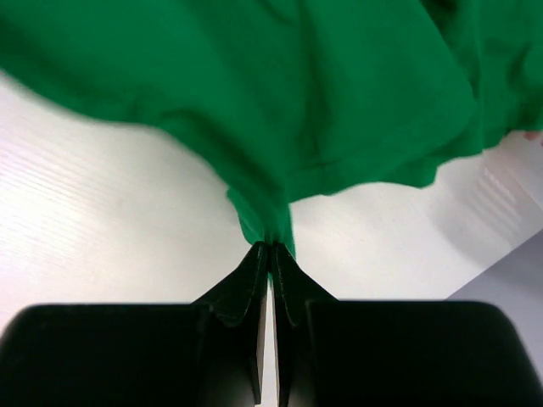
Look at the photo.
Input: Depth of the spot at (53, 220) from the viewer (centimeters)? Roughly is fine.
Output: 17 cm
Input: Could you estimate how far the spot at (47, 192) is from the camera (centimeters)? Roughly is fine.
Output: 16 cm
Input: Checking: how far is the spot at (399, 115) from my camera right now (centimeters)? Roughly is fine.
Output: 17 cm
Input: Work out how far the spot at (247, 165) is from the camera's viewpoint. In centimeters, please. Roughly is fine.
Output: 18 cm
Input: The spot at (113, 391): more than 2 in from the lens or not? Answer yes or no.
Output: no
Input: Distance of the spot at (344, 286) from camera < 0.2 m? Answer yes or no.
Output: no
